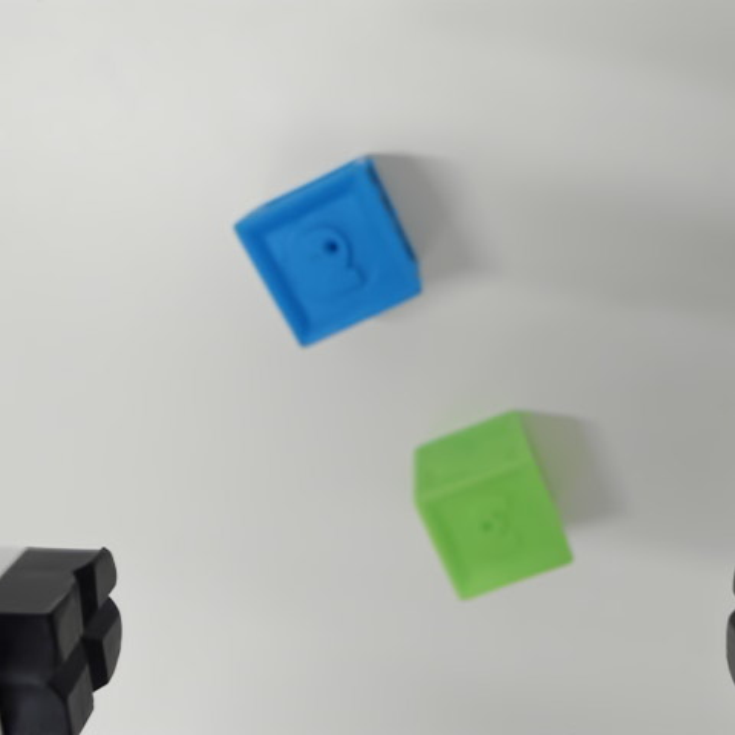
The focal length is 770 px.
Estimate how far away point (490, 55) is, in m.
0.320
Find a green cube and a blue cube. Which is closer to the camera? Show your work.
Green cube: pixel (484, 504), depth: about 33.0 cm
Blue cube: pixel (328, 248), depth: about 29.5 cm
Depths: 29.5 < 33.0
Answer: blue cube
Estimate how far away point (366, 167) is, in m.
0.292
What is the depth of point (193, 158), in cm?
33.0
